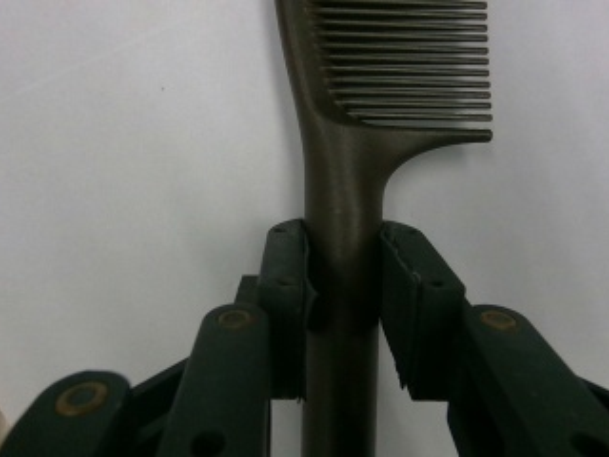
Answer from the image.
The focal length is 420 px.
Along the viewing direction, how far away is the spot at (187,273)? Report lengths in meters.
0.111 meters
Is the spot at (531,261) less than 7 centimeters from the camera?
no
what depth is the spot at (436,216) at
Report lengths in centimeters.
10.8 centimeters
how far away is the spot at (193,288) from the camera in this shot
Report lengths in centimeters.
11.1 centimeters
